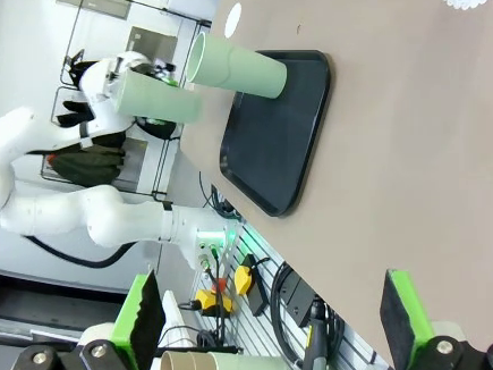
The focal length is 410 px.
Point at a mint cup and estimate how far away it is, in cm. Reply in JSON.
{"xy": [222, 65], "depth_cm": 63.4}
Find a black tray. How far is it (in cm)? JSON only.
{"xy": [271, 133], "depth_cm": 71.4}
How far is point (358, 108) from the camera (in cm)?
51.4
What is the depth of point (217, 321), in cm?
103.3
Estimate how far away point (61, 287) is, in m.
5.16
